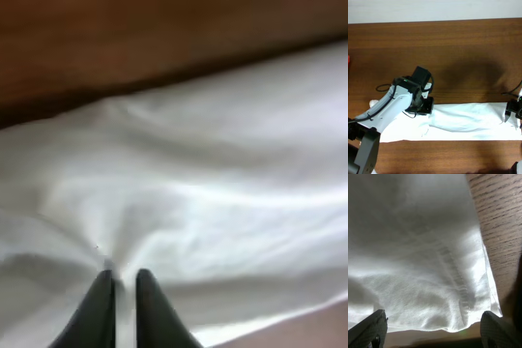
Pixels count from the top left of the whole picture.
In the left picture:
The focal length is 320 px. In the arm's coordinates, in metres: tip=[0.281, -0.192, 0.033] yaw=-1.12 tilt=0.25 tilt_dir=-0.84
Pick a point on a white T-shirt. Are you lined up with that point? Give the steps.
White T-shirt: pixel (224, 184)
Where the gripper would land: (103, 215)
Offset right in the image ≈ 0.055 m
Offset up in the image ≈ 0.010 m
Image right, in the arm's axes = (cos(yaw), sin(yaw)) = (cos(-1.12), sin(-1.12)) = (0.436, -0.900)
Image up, in the arm's axes = (-sin(yaw), cos(yaw)) = (0.900, 0.436)
Move = offset right · image right + offset up · image up = 0.055 · (0.436, -0.900) + 0.010 · (0.900, 0.436) = (0.033, -0.045) m
New position = tip + move = (0.281, -0.192) + (0.033, -0.045) = (0.314, -0.237) m
Distance to move = √(0.033² + (-0.045)²) = 0.056 m
Lined up (within 0.02 m)? 0.056 ≥ 0.02, so no
